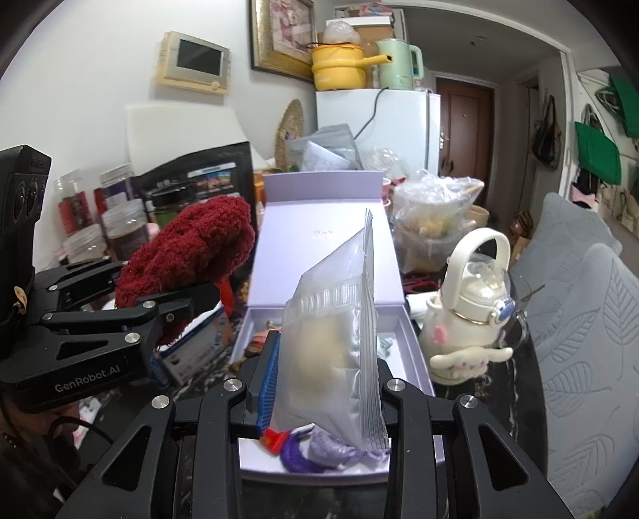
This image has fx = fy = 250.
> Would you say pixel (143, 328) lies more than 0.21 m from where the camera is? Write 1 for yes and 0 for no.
0
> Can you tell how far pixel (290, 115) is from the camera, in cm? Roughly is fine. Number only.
57
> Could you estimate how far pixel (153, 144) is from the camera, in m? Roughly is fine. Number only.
0.39
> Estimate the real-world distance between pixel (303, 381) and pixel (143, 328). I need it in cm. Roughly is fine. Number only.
7
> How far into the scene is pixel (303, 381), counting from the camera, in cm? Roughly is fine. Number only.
9
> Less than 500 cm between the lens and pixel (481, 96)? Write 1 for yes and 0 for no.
1
